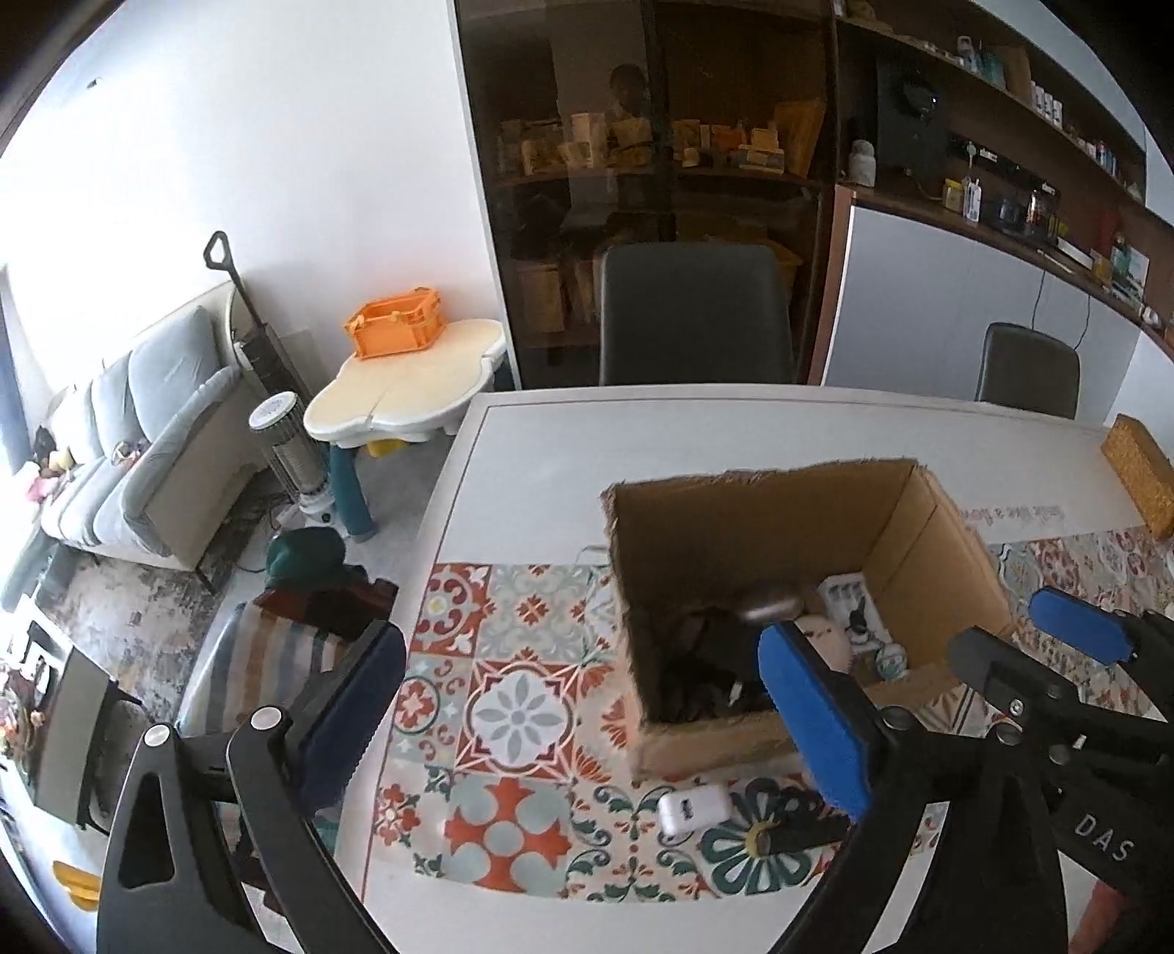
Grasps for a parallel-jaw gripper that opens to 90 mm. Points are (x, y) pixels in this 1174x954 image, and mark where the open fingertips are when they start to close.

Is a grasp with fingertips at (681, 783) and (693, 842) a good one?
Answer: Yes

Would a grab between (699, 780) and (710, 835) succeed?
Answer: Yes

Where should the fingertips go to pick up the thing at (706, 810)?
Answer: [[683, 779], [698, 845]]

